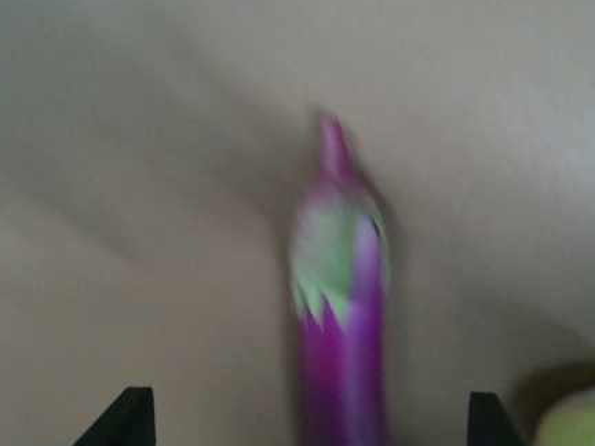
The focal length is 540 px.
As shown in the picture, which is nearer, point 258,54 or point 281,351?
point 258,54

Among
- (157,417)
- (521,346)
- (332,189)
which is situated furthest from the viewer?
(157,417)

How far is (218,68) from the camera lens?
0.216m

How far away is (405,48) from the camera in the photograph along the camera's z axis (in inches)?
8.03

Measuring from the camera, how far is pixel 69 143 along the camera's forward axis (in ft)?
0.770

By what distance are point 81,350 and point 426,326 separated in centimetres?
16.5

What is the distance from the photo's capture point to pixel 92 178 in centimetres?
23.8

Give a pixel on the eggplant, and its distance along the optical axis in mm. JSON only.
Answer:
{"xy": [346, 354], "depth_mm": 210}

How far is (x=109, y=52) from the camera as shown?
0.221m

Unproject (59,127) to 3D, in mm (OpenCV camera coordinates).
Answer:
(-99, -40, 233)

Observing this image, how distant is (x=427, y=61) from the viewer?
204 millimetres

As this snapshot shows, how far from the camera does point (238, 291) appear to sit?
0.246 meters

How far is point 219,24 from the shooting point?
211 mm

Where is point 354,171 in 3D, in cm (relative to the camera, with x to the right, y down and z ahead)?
(2.4, -2.2, 22.2)

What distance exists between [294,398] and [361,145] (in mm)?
128

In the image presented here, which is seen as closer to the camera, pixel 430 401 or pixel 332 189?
pixel 332 189

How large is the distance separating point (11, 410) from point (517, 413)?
0.828ft

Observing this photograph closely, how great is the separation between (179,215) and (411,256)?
10.3cm
